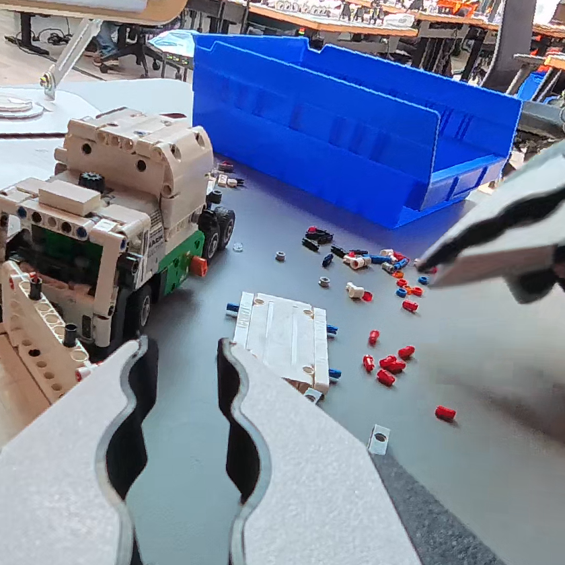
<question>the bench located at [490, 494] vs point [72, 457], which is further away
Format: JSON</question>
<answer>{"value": "bench located at [490, 494]"}</answer>
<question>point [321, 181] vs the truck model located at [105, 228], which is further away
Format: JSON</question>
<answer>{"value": "point [321, 181]"}</answer>
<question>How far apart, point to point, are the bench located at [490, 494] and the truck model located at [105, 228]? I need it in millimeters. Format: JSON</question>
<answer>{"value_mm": 220}</answer>
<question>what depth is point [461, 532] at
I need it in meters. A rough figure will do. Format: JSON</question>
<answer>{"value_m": 0.08}</answer>
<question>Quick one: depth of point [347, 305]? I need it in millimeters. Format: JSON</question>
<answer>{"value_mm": 401}</answer>
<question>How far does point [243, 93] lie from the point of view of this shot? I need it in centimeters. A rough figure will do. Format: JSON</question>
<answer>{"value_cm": 60}</answer>
